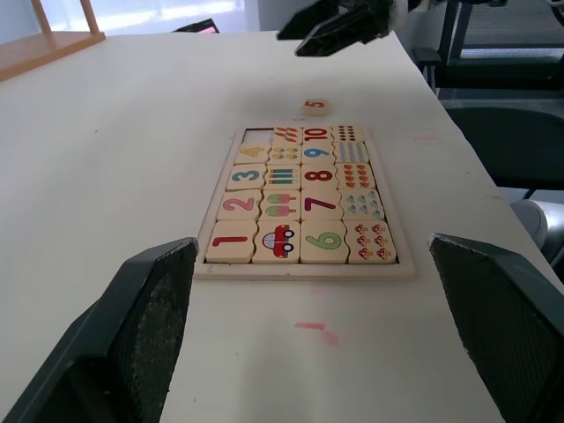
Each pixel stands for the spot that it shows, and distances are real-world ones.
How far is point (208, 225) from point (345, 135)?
0.164 metres

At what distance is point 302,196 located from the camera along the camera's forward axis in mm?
251

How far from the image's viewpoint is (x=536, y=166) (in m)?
0.851

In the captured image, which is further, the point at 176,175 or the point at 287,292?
the point at 176,175

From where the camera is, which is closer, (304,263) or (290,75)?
(304,263)

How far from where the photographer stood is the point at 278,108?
1.299ft

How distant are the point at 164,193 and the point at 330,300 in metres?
0.160

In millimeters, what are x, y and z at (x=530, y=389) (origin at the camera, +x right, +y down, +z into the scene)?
(45, 33, 62)

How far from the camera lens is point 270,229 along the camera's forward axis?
8.80 inches

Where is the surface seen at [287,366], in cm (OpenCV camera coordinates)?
(0.2, 7.3, 15.9)

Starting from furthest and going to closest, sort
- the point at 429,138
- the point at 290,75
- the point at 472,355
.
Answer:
the point at 290,75 > the point at 429,138 > the point at 472,355

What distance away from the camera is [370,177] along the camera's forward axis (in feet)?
0.886

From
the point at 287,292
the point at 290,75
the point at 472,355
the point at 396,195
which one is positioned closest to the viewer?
the point at 472,355

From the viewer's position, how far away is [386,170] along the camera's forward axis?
285 millimetres

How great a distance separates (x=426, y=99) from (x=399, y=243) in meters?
0.258

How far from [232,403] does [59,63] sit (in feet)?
2.281

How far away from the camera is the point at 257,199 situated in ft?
0.820

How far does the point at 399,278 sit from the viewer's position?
7.68 inches

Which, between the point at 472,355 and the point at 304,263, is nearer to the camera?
the point at 472,355

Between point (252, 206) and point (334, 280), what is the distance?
81 mm

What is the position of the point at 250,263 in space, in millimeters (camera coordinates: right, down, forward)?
(-20, 33, 206)

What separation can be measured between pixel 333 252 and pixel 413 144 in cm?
16.7

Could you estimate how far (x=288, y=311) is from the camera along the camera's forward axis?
182 millimetres
